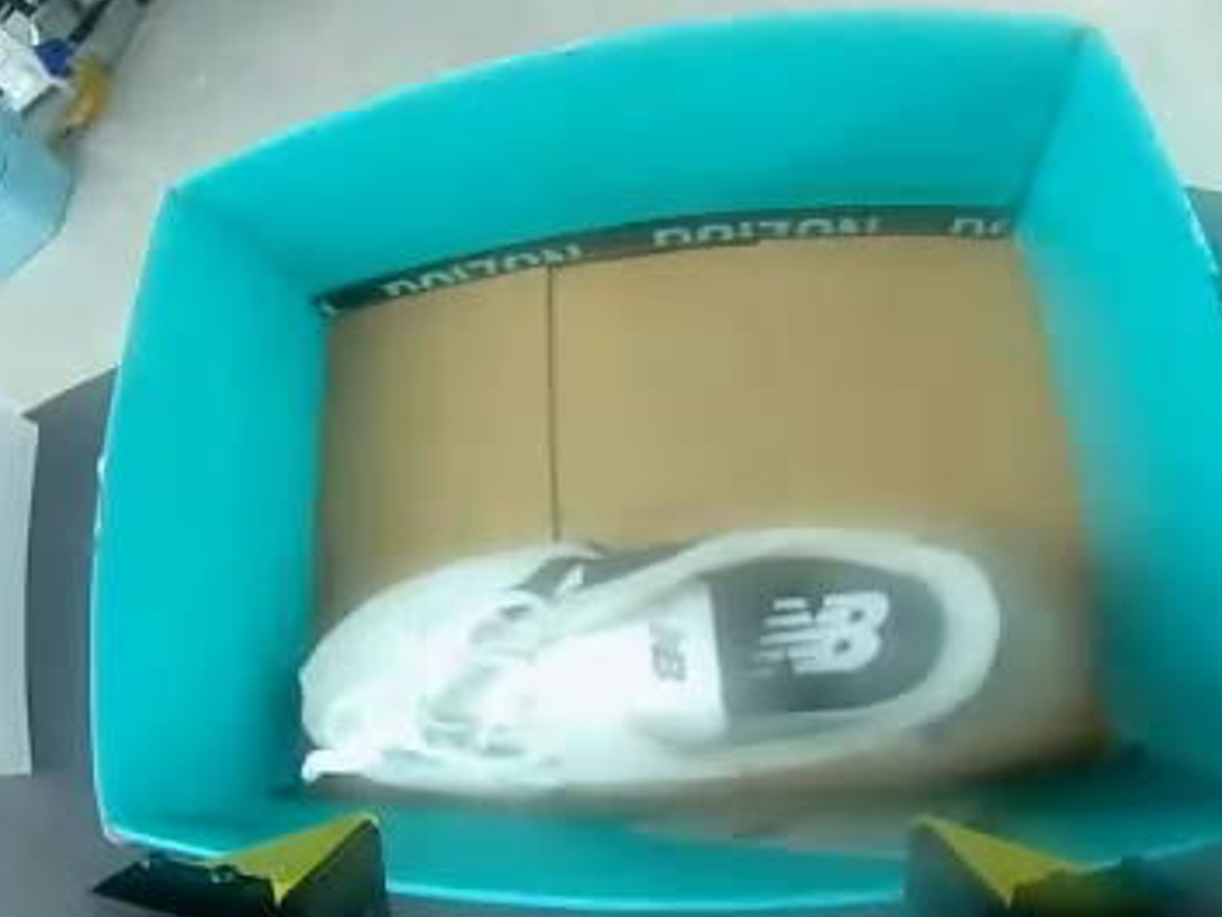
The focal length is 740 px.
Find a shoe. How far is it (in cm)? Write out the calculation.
Pixel: (550, 668)
Edges: (644, 553), (661, 785)
Apparent size = √((661 - 644)² + (785 - 553)²) = 233 px
Real size ≈ 7.8 cm
Depth = focal length × real size / apparent size = 740 × 7.8 / 233 = 24.8 cm
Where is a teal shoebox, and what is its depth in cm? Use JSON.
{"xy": [928, 119], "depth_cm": 25.4}
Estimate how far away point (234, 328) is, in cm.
30.0
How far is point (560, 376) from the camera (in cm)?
35.9
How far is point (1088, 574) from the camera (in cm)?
29.9
